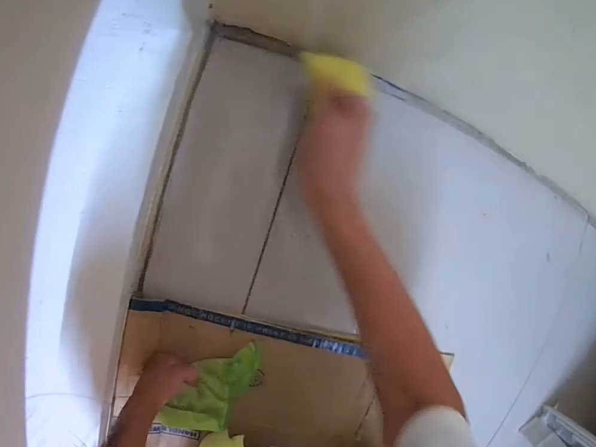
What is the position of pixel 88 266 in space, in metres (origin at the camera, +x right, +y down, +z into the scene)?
(-0.232, 0.043, 0.359)

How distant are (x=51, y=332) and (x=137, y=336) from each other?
124 mm

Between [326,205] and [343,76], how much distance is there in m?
0.147

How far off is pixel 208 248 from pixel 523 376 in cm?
88.5

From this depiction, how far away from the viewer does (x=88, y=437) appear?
0.381 meters

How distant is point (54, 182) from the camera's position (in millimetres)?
343

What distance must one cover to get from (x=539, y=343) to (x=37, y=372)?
0.867m

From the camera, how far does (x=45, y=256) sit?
1.145ft

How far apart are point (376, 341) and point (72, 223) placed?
33.9cm

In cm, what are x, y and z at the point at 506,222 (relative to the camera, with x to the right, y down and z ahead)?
(35.4, -1.4, 55.1)

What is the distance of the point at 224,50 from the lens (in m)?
1.079

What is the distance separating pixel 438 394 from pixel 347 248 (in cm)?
16.2

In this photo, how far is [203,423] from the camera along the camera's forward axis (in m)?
0.433

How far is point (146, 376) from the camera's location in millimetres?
444

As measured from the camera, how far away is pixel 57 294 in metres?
0.355

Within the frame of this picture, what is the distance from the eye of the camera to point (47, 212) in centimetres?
34.4

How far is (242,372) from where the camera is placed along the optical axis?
1.580 feet

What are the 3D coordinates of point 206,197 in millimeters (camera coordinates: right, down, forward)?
(-270, -81, 1070)
